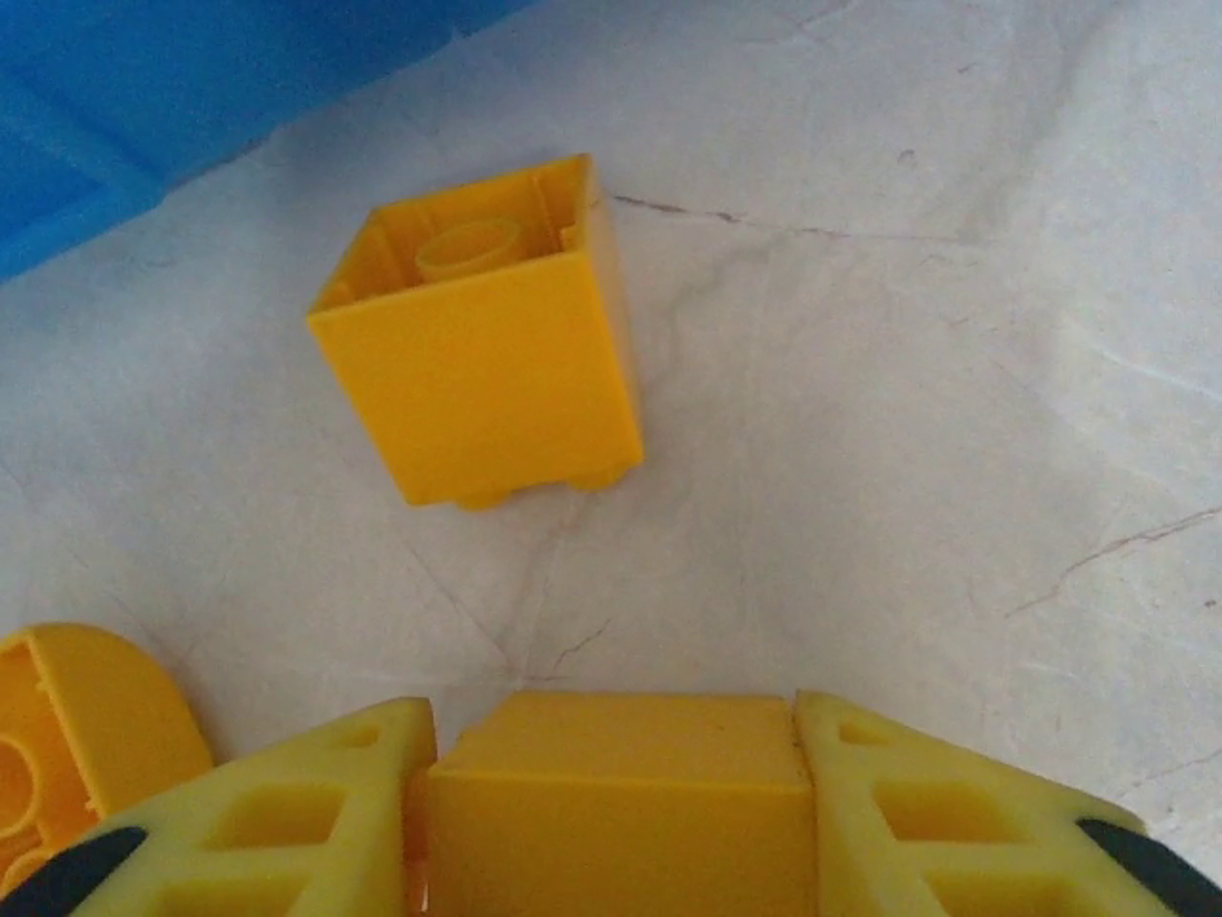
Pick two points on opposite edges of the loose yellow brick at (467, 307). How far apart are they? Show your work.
Actual size ≈ 4.2 cm
Opposite edges: (438, 191), (514, 493)
Size in pixels = √((514 − 438)² + (493 − 191)²) = 311 px
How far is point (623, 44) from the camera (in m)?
0.107
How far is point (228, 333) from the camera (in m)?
0.116
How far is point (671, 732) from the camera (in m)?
0.087
